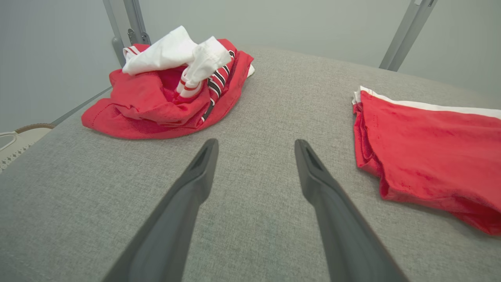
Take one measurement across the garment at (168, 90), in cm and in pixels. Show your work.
Actual size: about 12.3 cm
Endpoints: (125, 63), (217, 121)
Size in pixels = sqrt((217 - 125)^2 + (121 - 63)^2) = 109 px
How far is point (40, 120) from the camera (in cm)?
54.9
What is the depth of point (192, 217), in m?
0.072
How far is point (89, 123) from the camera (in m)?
0.198
